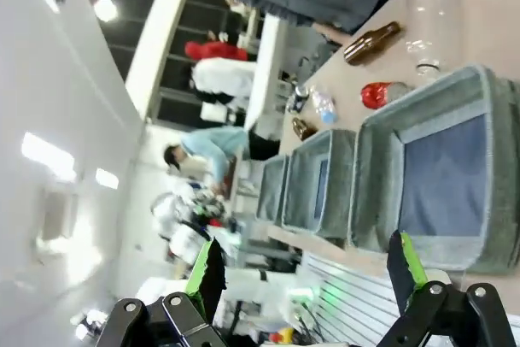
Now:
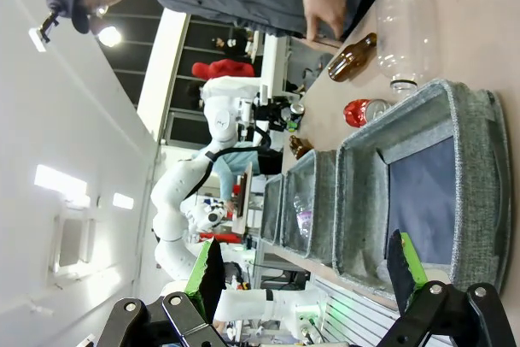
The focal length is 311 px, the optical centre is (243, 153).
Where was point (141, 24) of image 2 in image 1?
[135, 0]
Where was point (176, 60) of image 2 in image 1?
[169, 38]
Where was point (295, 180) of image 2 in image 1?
[300, 160]
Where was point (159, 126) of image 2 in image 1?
[146, 104]
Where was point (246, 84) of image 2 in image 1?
[239, 68]
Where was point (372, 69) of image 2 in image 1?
[390, 56]
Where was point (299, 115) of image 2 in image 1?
[303, 98]
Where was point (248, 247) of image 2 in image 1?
[233, 231]
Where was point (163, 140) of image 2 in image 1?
[149, 119]
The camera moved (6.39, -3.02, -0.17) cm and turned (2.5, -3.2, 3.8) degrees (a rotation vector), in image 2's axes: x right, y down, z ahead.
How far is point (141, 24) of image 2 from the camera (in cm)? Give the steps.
Same point in image 1: (135, 0)
Lens distortion: too large to triangulate
Depth by eye ≈ 547.3 cm
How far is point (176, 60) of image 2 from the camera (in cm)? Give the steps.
Same point in image 1: (169, 38)
Lens distortion: too large to triangulate
Depth by eye ≈ 571.7 cm
